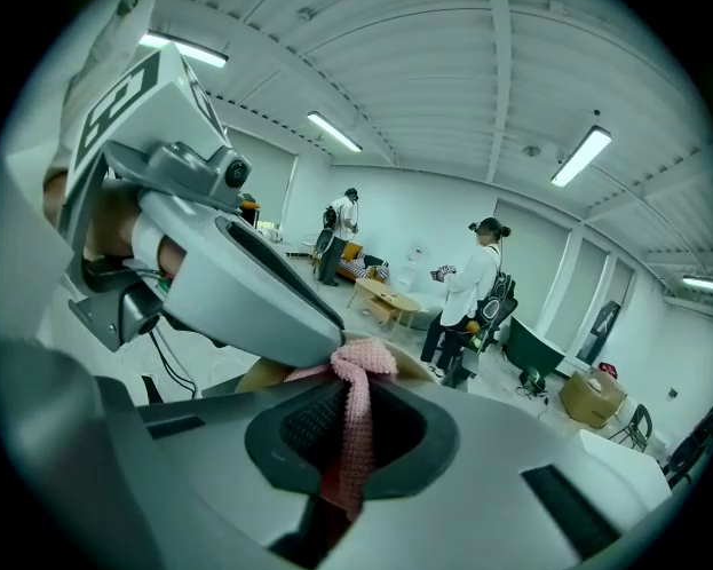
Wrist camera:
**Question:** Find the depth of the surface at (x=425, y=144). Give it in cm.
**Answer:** 230.4 centimetres

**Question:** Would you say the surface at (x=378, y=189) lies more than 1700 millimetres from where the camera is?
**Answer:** yes

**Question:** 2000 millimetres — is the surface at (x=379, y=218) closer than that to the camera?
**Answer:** no

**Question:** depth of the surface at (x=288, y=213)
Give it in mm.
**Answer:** 3684 millimetres

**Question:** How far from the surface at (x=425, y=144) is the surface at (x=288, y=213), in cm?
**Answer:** 313.0 centimetres

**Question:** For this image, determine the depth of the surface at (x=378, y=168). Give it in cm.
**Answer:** 339.0 centimetres

